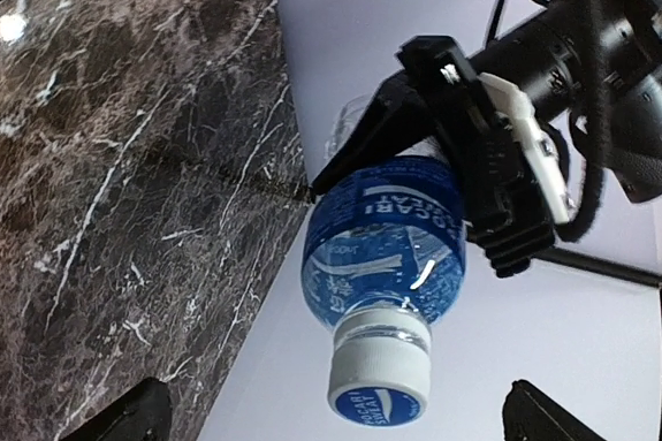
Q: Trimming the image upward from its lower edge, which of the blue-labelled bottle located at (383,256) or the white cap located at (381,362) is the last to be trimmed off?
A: the blue-labelled bottle
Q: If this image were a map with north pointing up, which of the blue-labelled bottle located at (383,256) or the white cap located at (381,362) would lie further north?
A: the blue-labelled bottle
